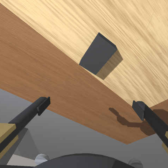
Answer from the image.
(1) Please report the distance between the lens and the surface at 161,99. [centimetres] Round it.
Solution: Looks like 29 cm.
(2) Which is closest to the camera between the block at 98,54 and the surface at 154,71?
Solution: The block at 98,54 is closest.
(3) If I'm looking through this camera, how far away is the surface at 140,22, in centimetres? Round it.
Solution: Its depth is about 18 cm.
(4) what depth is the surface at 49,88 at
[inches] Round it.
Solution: 13 in.
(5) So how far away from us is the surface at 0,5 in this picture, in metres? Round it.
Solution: Maybe 0.20 m.
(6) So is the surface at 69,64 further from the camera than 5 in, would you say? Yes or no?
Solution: yes
